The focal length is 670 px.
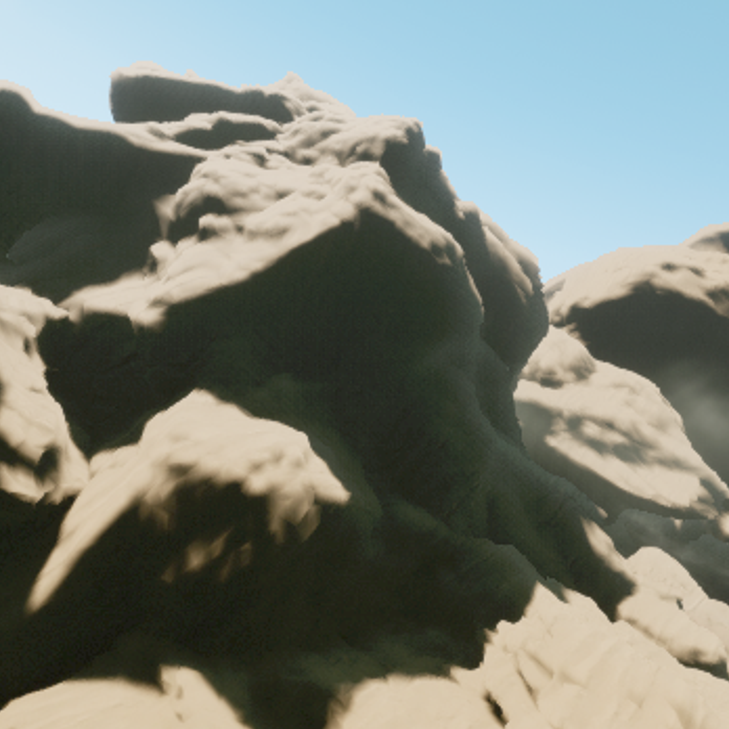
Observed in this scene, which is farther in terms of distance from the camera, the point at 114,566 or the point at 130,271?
the point at 130,271

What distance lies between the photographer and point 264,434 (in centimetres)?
3002

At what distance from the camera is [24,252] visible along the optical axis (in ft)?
127

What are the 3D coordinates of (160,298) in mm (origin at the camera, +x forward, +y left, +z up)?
(35195, 10619, 3650)

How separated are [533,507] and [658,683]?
2359 centimetres

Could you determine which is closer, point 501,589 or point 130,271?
point 501,589

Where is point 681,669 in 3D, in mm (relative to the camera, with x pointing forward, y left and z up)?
(35065, -15565, -14510)

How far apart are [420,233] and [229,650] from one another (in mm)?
27295

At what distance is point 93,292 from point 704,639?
140ft

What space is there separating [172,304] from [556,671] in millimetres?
23780

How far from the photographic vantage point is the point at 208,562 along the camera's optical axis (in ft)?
85.5

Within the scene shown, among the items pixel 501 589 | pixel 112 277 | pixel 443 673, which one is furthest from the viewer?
pixel 112 277

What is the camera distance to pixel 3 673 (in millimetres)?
23560

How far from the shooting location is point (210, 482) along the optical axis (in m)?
27.7

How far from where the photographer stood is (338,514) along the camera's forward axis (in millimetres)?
30190

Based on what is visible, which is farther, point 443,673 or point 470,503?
point 470,503

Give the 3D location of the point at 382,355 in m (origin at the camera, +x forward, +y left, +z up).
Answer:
(41.67, -1.15, 0.84)

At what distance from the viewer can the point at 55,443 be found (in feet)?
89.9

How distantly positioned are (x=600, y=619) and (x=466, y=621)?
697 centimetres

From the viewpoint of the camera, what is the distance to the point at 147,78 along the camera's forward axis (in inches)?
2431

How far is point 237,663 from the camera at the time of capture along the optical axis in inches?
1011

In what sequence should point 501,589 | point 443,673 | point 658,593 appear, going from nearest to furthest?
point 443,673 < point 501,589 < point 658,593

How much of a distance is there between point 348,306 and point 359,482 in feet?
34.9
